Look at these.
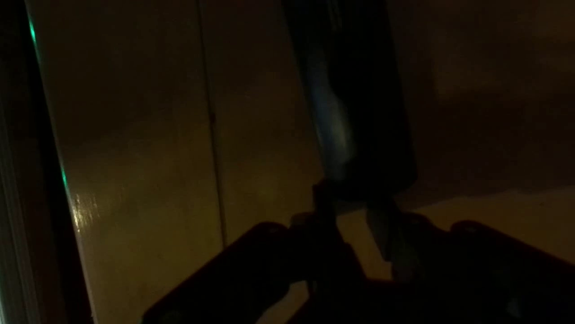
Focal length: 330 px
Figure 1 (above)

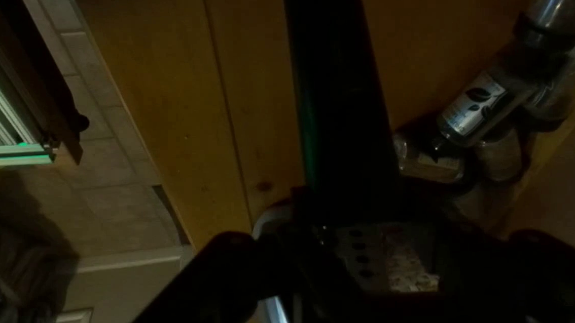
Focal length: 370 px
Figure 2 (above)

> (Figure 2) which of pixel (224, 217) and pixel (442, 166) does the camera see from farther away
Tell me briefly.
Pixel (224, 217) is the more distant one.
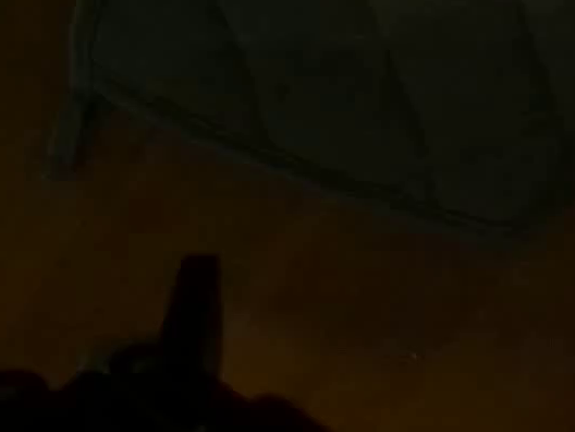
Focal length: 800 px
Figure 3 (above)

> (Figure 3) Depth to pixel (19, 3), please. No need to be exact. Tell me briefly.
31 cm, roughly.
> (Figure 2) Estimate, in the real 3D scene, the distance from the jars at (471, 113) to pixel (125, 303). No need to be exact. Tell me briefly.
Just about 240 cm.
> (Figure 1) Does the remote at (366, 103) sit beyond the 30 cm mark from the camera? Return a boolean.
False
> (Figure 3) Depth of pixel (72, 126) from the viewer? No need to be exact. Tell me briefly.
I'd say 32 cm.
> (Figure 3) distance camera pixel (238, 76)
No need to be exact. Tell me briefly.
Roughly 31 cm from the viewpoint.
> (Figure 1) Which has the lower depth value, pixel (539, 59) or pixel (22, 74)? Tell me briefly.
Should be pixel (539, 59).
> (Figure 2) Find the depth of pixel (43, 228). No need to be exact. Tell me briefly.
The camera is 214 cm from pixel (43, 228).
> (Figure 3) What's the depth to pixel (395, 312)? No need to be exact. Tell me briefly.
34 cm from the camera.
